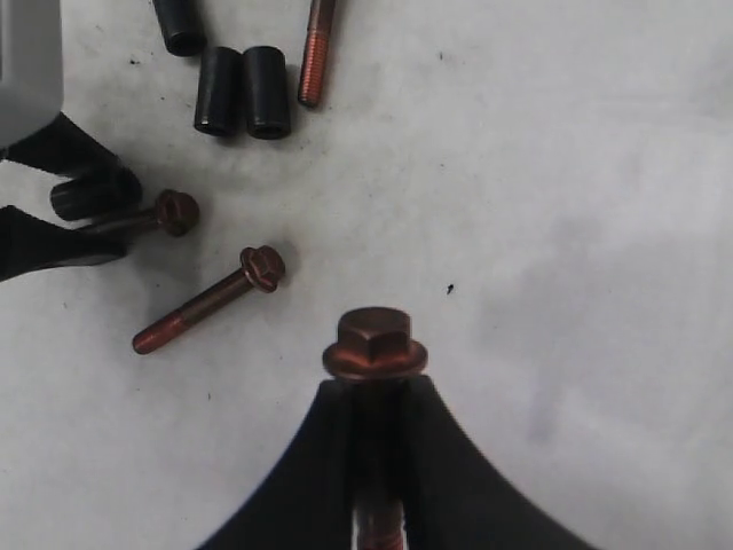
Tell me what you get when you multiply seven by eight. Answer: Seven times eight is fifty-six.
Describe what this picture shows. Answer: Reddish-brown flanged bolts and short black cylindrical sleeves lie on a pale, speckled surface, with one bolt held in the dark gripper at the bottom and another dark gripper reaching in from the left.
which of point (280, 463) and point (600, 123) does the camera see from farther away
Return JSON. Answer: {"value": "point (600, 123)"}
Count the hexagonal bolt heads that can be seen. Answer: Three bolt heads
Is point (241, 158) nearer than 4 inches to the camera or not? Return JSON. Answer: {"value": false}
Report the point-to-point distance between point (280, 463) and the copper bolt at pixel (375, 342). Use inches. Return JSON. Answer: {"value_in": 1.0}
